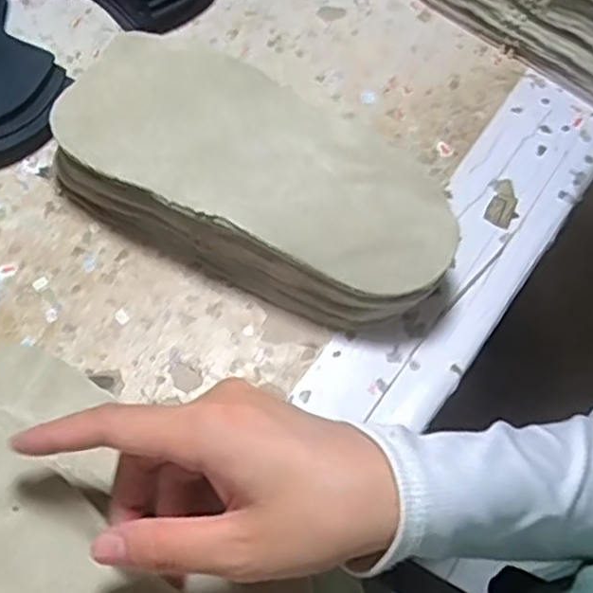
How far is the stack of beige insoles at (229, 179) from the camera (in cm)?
37.5
